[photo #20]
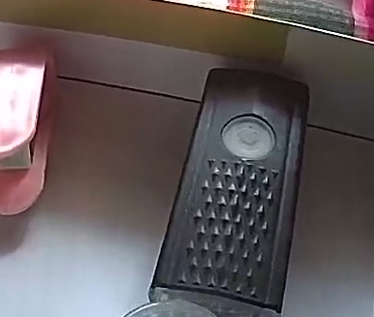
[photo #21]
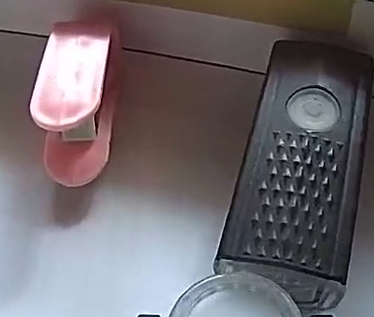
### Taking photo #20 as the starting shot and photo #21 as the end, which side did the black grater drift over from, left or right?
Left

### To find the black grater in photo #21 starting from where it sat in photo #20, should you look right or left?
Right

